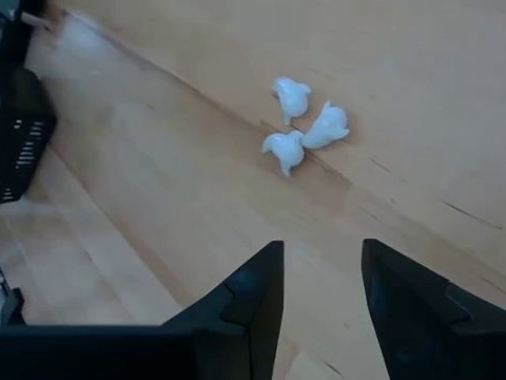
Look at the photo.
Say the gripper slides left. Does it end up farther from the white Halloween decoration trinket @ (280, 143)?
a: No
b: Yes
a: No
Tell me if the small white trinket @ (292, 91) is on the right or left side of the gripper as shown in the photo.
a: right
b: left
b: left
Does 20 cm of forward motion overshoot the white Halloween decoration trinket @ (280, 143), in terms of where the gripper's fingertips end up?
a: Yes
b: No
a: Yes
